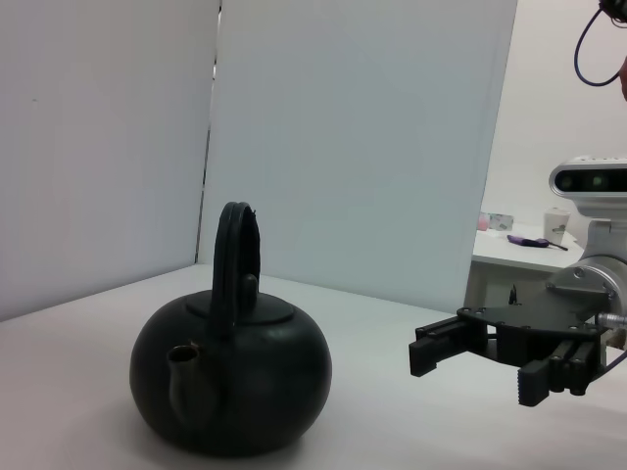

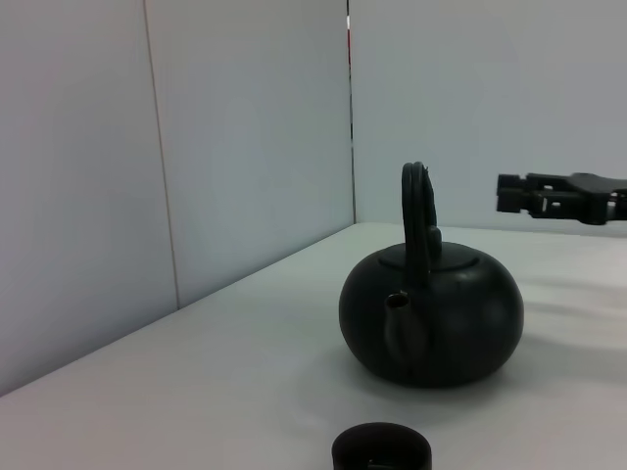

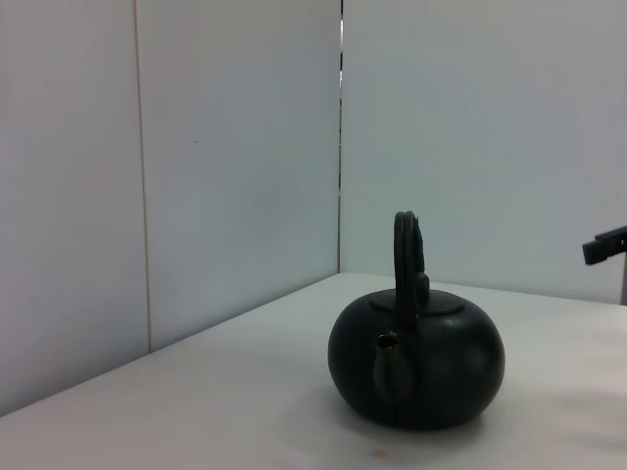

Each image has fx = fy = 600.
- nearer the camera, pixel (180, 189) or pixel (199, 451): Pixel (199, 451).
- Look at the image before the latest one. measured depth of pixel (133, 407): 435mm.
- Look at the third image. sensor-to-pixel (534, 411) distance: 474mm.
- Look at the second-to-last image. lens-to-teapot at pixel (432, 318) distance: 392mm.
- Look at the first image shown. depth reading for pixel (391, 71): 794mm.
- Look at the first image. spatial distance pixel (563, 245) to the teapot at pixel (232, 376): 2020mm.
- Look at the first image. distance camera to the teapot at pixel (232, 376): 347mm.
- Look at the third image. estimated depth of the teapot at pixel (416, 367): 410mm.
